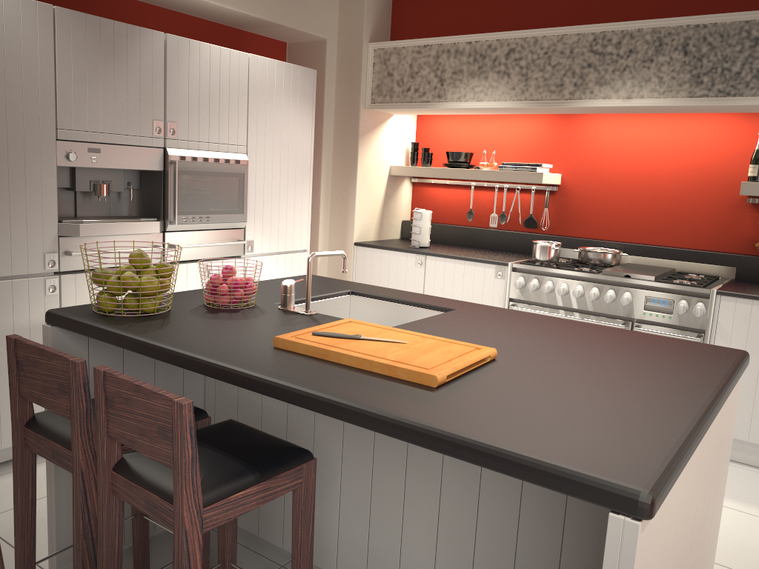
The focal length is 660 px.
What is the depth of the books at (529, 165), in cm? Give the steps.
Endpoints: (499, 165), (552, 167)
True size ≈ 40.8 cm
Size in the image = √((552 − 499)² + (167 − 165)²) = 53 px
Distance from the camera = focal length × true size ÷ size in the image = 660 × 40.8 ÷ 53 = 508.1 cm
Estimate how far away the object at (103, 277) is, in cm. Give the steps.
Endpoints: (91, 274), (113, 274)
True size ≈ 7.9 cm
Size in the image = 113 − 91 = 22 px
Distance from the camera = focal length × true size ÷ size in the image = 660 × 7.9 ÷ 22 = 237.0 cm
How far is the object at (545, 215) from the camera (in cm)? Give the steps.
Endpoints: (546, 189), (546, 230)
True size ≈ 31.7 cm
Size in the image = 230 − 189 = 41 px
Distance from the camera = focal length × true size ÷ size in the image = 660 × 31.7 ÷ 41 = 510.3 cm
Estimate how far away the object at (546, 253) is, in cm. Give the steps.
Endpoints: (532, 251), (560, 251)
True size ≈ 19.5 cm
Size in the image = 560 − 532 = 28 px
Distance from the camera = focal length × true size ÷ size in the image = 660 × 19.5 ÷ 28 = 459.6 cm
